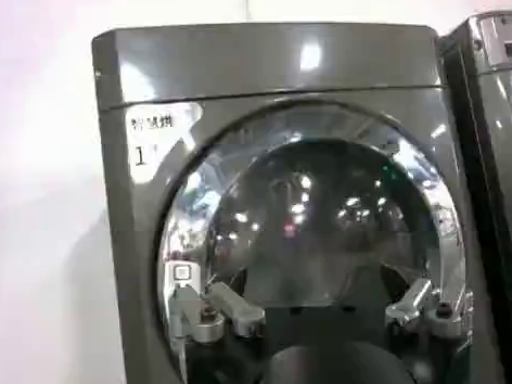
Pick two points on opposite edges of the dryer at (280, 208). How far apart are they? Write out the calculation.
True size ≈ 62.9 cm
Edges: (110, 219), (465, 197)
Size in the image = √((465 − 110)² + (219 − 197)²) = 356 px
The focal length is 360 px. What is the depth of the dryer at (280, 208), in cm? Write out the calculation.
Distance from the camera = focal length × true size ÷ size in the image = 360 × 62.9 ÷ 356 = 63.6 cm
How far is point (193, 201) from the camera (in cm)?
55.9
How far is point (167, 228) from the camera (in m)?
0.550
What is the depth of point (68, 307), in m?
1.116
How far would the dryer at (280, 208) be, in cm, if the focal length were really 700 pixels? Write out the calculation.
Distance from the camera = focal length × true size ÷ size in the image = 700 × 62.9 ÷ 356 = 123.7 cm
